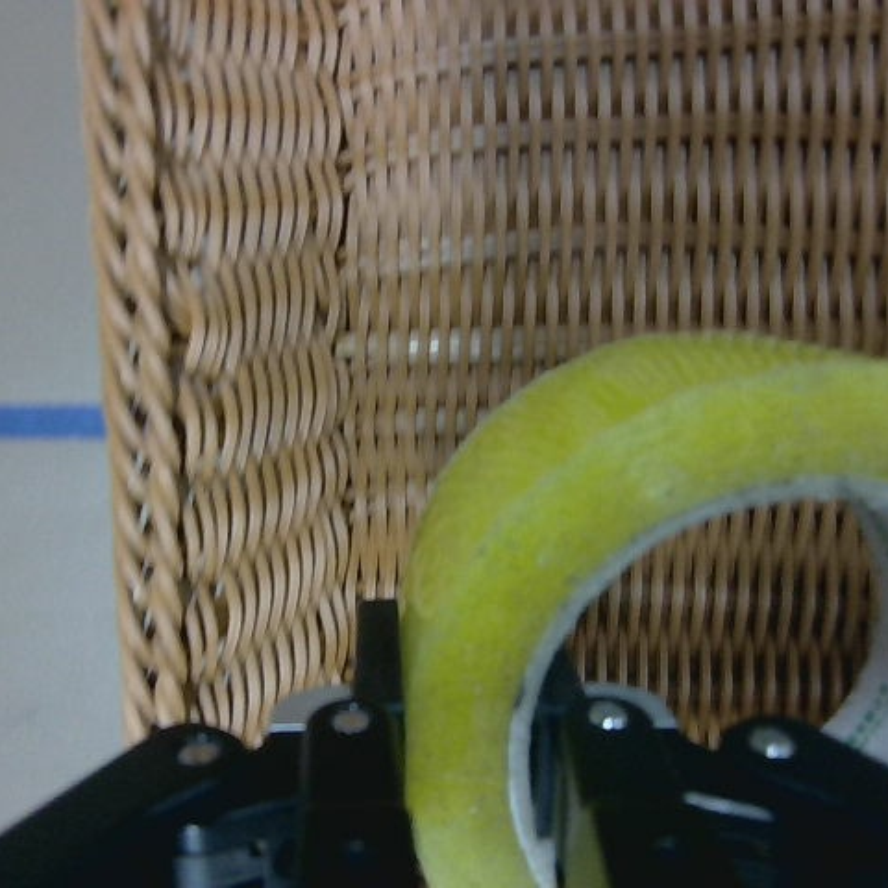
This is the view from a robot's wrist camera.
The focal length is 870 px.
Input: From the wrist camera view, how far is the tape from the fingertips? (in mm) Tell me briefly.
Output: About 65 millimeters from the tape.
